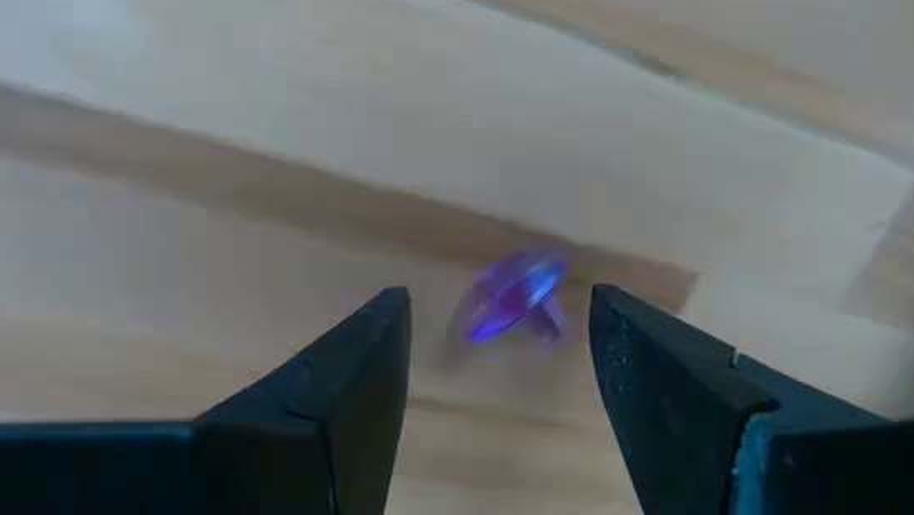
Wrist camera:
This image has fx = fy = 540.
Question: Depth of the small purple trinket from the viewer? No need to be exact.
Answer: 5 inches

